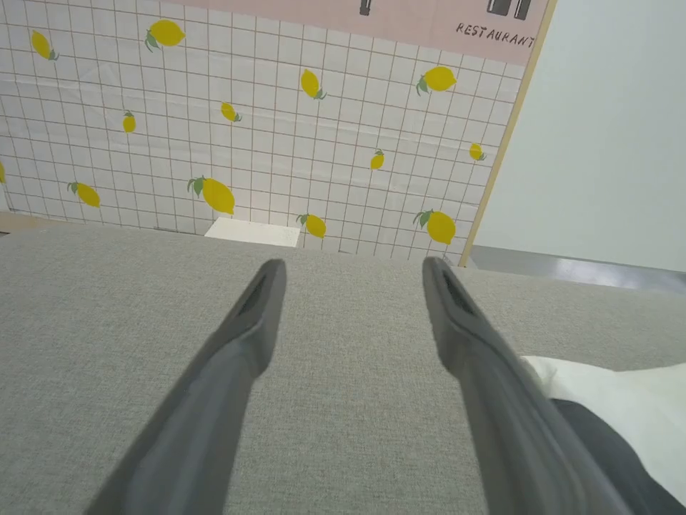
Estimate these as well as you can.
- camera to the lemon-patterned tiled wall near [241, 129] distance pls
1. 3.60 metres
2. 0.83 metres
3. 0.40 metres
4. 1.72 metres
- 2
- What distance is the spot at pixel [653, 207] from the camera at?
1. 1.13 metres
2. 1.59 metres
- 1
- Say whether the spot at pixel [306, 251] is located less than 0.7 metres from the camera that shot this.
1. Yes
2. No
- 1
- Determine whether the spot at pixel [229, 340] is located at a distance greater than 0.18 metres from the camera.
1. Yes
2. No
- 2
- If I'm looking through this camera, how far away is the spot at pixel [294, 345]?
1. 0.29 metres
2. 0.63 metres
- 1
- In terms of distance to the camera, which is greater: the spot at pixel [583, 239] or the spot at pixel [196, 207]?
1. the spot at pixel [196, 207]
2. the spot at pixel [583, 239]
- 2
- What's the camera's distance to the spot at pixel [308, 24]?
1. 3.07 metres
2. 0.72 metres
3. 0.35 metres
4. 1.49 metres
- 2
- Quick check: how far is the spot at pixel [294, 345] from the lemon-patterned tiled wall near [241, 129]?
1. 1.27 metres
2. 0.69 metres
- 2
